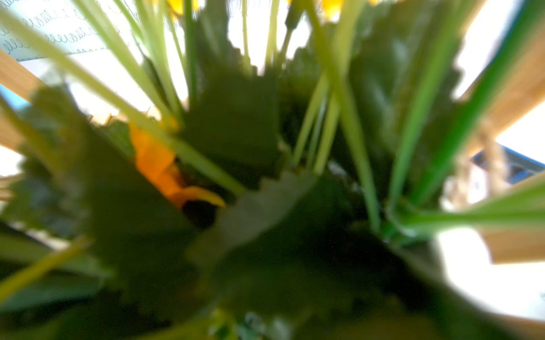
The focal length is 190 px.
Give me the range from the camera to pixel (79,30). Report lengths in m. 0.319 meters
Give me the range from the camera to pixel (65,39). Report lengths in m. 0.333 meters
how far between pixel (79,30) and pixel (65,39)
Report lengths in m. 0.040 meters
